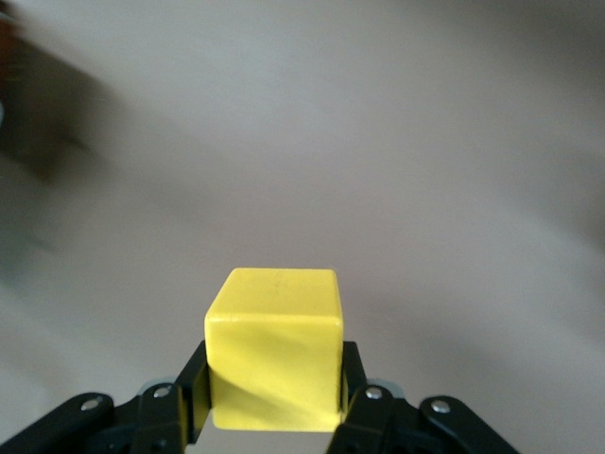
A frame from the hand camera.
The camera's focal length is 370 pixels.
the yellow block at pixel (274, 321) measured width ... 0.049 m
